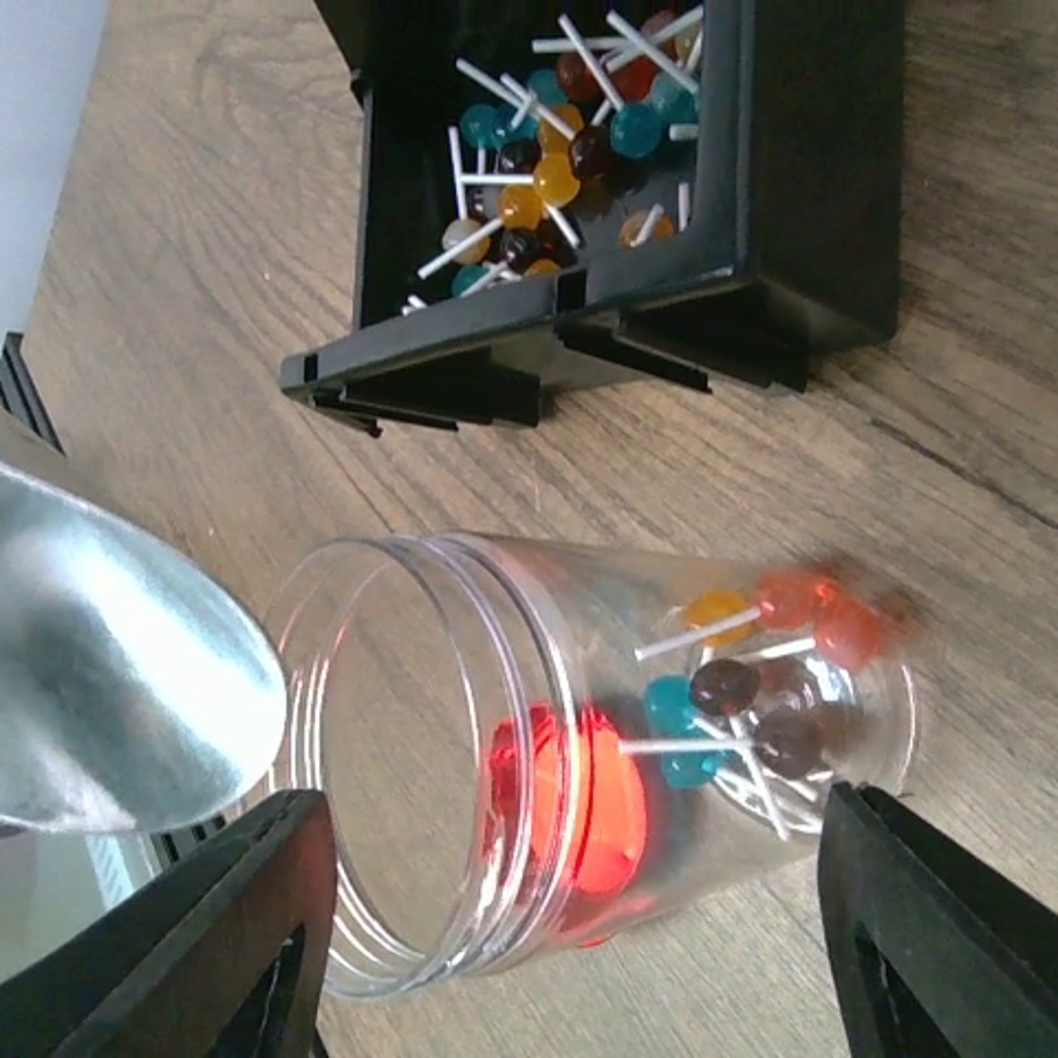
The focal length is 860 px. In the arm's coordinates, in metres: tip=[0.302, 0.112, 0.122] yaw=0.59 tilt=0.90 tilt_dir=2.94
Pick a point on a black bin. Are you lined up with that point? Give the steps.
Black bin: pixel (779, 276)
Spot straight below the gripper: (938, 757)
Gap right in the image ≈ 0.000 m
Gap up in the image ≈ 0.084 m
Image right, in the arm's axes = (cos(yaw), sin(yaw)) = (cos(0.59), sin(0.59)) = (0.831, 0.556)
Image up, in the arm's axes = (-sin(yaw), cos(yaw)) = (-0.556, 0.831)
Move = gap right × image right + gap up × image up = 0.000 × (0.831, 0.556) + 0.084 × (-0.556, 0.831) = (-0.047, 0.070) m
Target = tip + move = (0.302, 0.112) + (-0.047, 0.070) = (0.255, 0.182) m
Length of the move = √((-0.047)² + 0.070²) = 0.084 m
Lined up (within 0.02 m)? 0.084 ≥ 0.02, so no
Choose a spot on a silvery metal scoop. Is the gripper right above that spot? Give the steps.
Silvery metal scoop: pixel (65, 677)
Spot straight below the gripper: (938, 757)
Gap right in the image ≈ -0.075 m
Gap up in the image ≈ 0.017 m
Image right, in the arm's axes = (cos(yaw), sin(yaw)) = (cos(0.59), sin(0.59)) = (0.831, 0.556)
Image up, in the arm's axes = (-sin(yaw), cos(yaw)) = (-0.556, 0.831)
Move = gap right × image right + gap up × image up = -0.075 × (0.831, 0.556) + 0.017 × (-0.556, 0.831) = (-0.072, -0.028) m
Target = tip + move = (0.302, 0.112) + (-0.072, -0.028) = (0.230, 0.084) m
Length of the move = √((-0.072)² + (-0.028)²) = 0.077 m
Lined up (within 0.02 m)? 0.077 ≥ 0.02, so no
